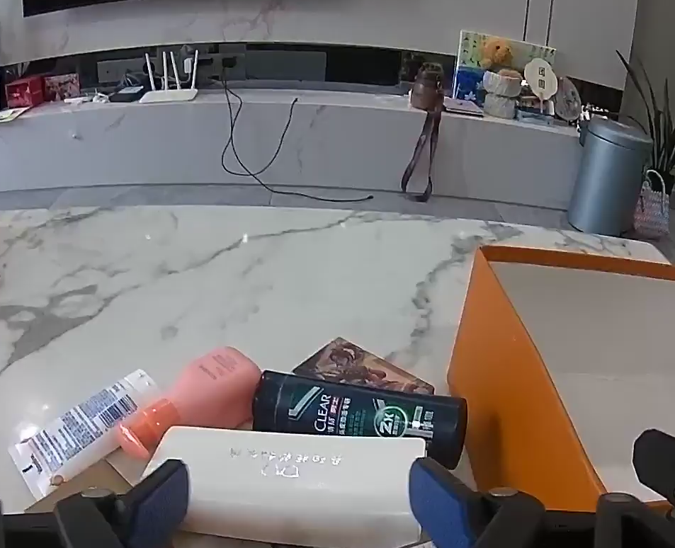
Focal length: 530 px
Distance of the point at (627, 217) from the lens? Approx. 1.70 m
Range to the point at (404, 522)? Approx. 0.24 m
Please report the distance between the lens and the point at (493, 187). Approx. 1.90 m
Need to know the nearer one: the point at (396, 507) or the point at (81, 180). The point at (396, 507)
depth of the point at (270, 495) Approx. 0.26 m
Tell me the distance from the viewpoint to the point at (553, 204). Approx. 1.93 m
